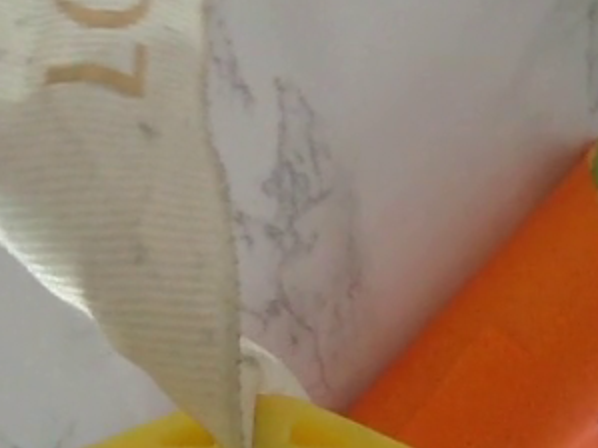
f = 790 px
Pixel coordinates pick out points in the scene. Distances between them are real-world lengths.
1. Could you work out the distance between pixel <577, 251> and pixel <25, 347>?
15.4 cm
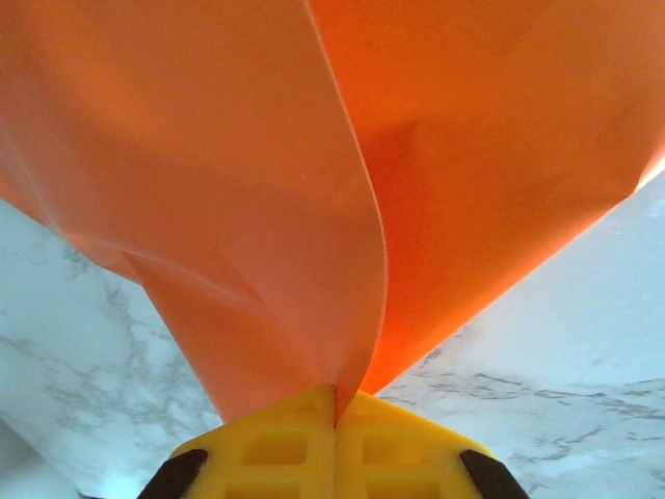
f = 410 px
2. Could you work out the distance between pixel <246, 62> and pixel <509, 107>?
5.9 cm
